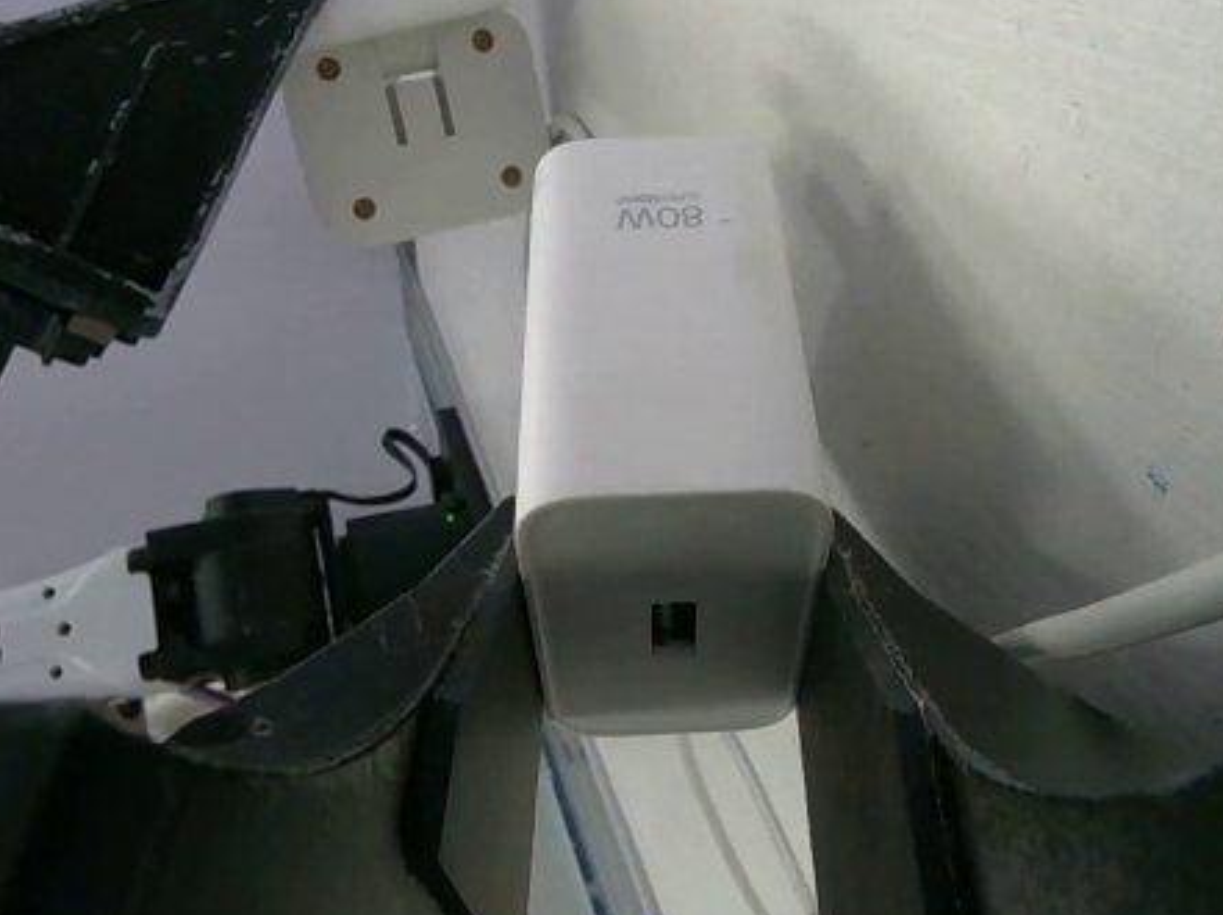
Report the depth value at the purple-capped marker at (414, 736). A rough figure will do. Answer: no purple-capped marker in view
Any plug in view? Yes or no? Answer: yes
